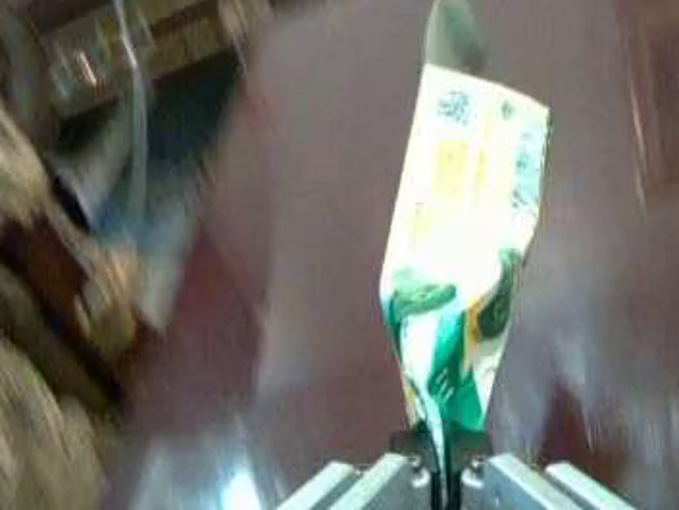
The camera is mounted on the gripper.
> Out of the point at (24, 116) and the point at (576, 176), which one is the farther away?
point at (24, 116)
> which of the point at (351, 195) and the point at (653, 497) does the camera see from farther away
point at (351, 195)
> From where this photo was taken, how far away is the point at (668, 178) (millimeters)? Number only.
344
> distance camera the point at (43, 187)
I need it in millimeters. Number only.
897
